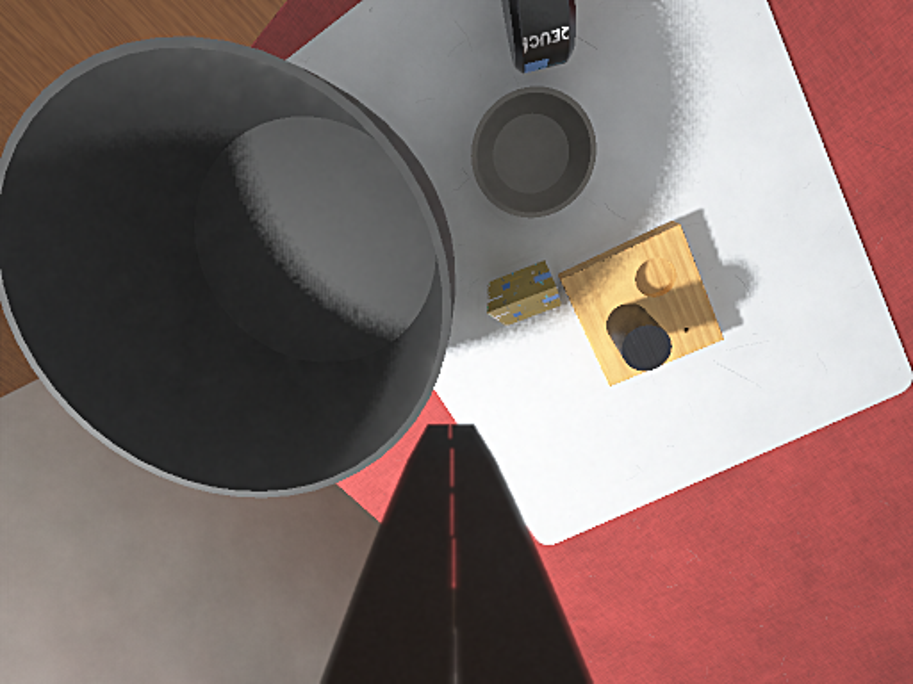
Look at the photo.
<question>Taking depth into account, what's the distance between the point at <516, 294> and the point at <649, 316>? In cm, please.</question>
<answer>approximately 9.9 cm</answer>
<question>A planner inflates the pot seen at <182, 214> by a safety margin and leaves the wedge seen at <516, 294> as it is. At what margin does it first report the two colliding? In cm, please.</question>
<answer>approximately 2.2 cm</answer>
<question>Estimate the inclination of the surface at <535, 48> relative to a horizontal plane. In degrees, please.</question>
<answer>approximately 56 degrees</answer>
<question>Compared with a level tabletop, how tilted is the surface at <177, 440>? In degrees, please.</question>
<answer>approximately 88 degrees</answer>
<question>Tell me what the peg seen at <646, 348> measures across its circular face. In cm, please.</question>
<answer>approximately 3.2 cm</answer>
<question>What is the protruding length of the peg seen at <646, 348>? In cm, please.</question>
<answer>approximately 5.3 cm</answer>
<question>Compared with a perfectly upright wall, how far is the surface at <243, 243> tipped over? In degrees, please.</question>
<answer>approximately 90 degrees</answer>
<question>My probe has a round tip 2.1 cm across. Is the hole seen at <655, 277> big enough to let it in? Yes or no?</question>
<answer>yes</answer>
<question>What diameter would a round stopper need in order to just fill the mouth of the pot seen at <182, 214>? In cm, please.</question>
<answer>approximately 22.9 cm</answer>
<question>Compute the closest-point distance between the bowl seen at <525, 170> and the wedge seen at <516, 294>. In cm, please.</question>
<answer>approximately 3.7 cm</answer>
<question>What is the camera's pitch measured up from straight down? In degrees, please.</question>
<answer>approximately 20 degrees</answer>
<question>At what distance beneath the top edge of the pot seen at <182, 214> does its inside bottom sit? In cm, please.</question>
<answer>approximately 15.3 cm</answer>
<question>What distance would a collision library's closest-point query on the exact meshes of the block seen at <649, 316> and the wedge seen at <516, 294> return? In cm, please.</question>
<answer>approximately 0.5 cm</answer>
